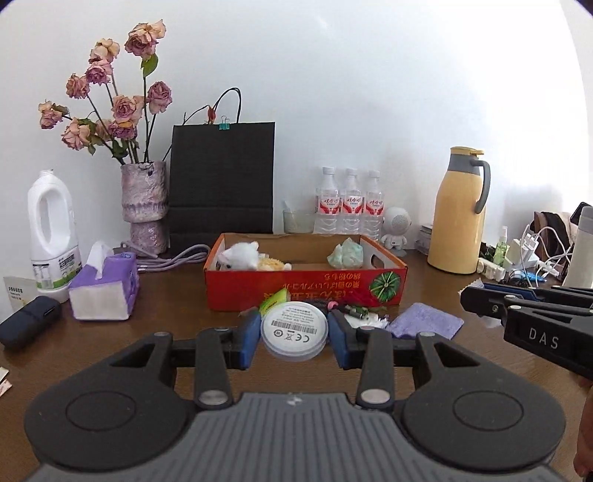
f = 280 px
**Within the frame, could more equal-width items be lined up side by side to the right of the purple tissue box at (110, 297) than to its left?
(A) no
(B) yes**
B

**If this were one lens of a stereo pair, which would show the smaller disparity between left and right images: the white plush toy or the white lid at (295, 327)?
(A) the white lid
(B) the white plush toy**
B

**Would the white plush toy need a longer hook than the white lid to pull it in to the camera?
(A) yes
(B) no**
A

